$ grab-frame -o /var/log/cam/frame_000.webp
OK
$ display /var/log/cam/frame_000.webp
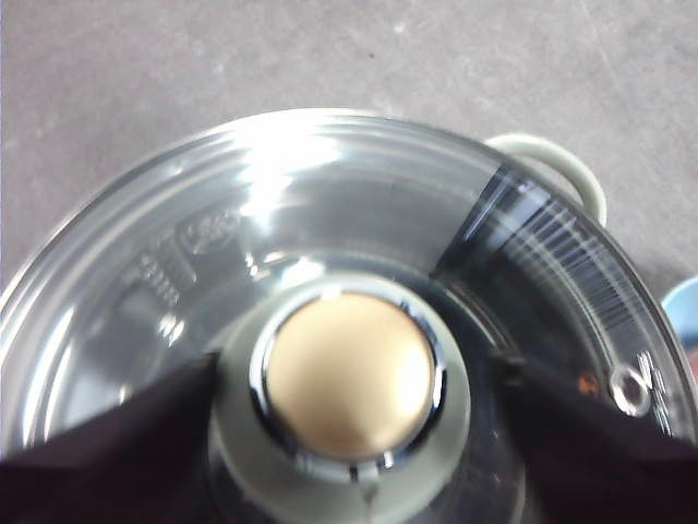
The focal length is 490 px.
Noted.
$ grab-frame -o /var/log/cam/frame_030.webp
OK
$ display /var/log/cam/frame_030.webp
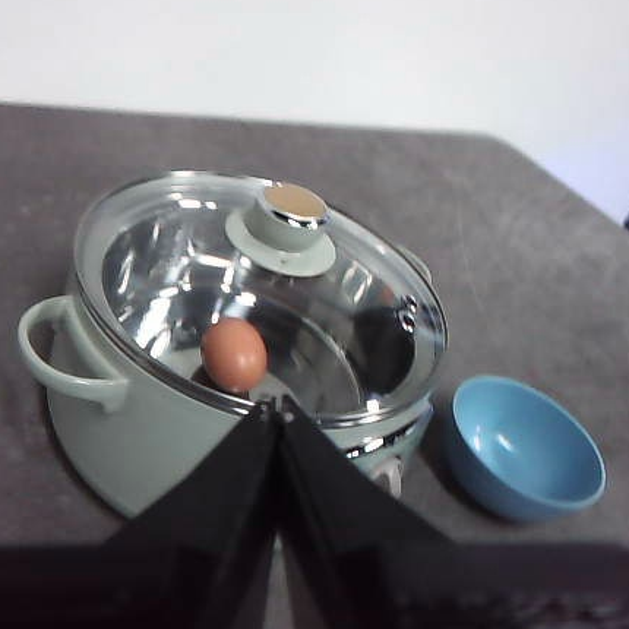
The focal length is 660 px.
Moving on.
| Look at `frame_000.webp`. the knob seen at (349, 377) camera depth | 4.6 inches |
